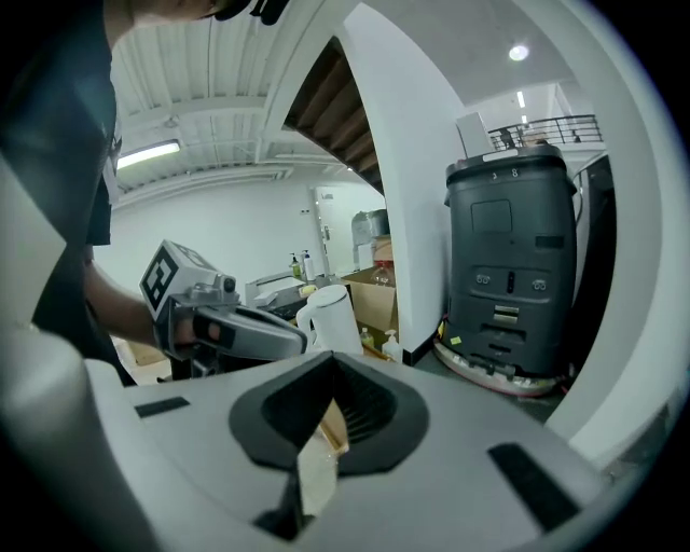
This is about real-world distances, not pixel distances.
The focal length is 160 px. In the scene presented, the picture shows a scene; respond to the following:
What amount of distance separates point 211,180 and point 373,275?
118.50 inches

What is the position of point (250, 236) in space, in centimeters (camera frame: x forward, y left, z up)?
(274.5, 159.9, 72.4)

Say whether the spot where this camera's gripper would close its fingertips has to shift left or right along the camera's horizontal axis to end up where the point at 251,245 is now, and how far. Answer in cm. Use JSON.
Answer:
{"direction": "left", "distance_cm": 157.1}

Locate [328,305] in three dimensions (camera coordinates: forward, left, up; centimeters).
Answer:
(46.1, 2.8, -8.5)

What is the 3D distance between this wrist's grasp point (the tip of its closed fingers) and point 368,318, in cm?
94.8

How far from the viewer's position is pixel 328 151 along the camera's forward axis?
192.1cm

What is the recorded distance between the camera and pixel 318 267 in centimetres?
342.7

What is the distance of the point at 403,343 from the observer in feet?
2.839

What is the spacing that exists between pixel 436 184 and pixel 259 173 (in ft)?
9.054

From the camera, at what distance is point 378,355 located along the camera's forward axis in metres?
0.529

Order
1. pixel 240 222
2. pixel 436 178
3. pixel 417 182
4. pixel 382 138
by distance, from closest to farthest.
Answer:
pixel 382 138 < pixel 417 182 < pixel 436 178 < pixel 240 222

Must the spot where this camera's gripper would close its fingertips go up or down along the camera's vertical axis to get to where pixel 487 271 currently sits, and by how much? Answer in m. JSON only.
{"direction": "up", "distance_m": 0.073}

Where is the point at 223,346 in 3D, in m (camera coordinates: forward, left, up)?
(0.110, 0.092, -0.057)

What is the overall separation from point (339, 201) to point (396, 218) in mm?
3111

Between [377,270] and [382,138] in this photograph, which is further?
[377,270]

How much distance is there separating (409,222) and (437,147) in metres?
0.715

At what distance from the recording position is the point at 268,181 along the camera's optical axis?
2.762 m

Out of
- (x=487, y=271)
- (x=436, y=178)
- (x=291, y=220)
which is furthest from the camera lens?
(x=291, y=220)

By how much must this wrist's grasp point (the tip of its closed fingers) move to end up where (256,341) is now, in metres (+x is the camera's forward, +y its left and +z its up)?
(0.007, 0.056, 0.002)

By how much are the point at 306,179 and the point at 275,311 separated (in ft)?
10.853

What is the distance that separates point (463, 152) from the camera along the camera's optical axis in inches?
44.24

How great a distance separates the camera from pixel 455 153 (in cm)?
100.7

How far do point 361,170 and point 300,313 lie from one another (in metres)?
2.429

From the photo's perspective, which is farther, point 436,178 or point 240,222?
point 240,222

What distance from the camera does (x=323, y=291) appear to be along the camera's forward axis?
1.782ft

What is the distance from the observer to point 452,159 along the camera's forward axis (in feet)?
3.147

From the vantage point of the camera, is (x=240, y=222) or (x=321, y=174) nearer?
(x=240, y=222)
